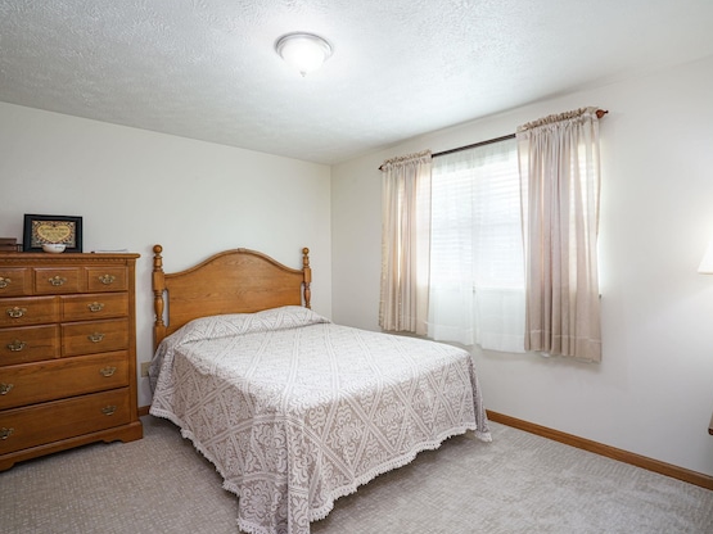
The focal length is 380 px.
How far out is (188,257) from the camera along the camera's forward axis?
11.4 ft

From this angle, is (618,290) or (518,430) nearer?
(618,290)

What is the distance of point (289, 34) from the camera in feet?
6.26

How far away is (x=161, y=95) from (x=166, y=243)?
4.15 feet

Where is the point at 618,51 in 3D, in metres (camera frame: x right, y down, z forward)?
(1.42, -1.16, 2.08)

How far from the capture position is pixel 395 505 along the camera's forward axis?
6.55 feet

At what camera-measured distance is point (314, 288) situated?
4.41 metres

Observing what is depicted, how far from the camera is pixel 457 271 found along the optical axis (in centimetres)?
325

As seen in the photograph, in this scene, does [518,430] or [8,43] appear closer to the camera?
[8,43]

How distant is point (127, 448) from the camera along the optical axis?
263cm

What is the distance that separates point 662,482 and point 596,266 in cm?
128

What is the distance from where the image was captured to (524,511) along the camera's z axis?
1.93 m

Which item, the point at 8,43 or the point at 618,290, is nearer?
the point at 8,43

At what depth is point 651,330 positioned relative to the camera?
2302 millimetres

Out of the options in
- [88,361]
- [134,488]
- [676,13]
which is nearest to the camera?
[676,13]

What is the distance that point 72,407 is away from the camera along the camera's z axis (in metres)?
2.52

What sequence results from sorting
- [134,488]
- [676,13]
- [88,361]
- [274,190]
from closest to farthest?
[676,13]
[134,488]
[88,361]
[274,190]

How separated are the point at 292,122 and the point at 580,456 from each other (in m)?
3.16

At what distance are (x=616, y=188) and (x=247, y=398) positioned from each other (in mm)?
2544

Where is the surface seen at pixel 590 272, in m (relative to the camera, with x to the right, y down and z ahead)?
(1.50, 0.04, 2.46)

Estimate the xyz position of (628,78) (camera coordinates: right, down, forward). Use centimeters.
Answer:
(169, -117, 238)

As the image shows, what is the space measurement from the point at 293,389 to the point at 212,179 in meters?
2.49

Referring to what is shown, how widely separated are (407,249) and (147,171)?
7.73 feet
